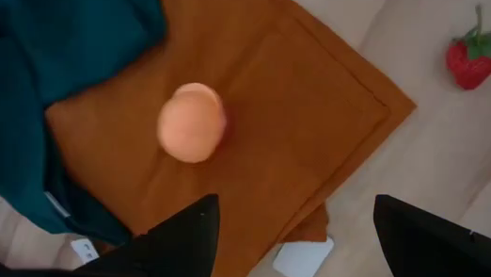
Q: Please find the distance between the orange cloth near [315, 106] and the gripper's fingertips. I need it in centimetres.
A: ~14.6 cm
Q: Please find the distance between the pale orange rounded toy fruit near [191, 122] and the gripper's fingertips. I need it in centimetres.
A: ~13.4 cm
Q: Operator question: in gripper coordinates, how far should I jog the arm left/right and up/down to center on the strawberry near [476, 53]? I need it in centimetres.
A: 12.3 cm to the right; 5.3 cm up
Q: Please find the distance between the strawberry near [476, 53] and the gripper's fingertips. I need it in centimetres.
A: ~17.4 cm
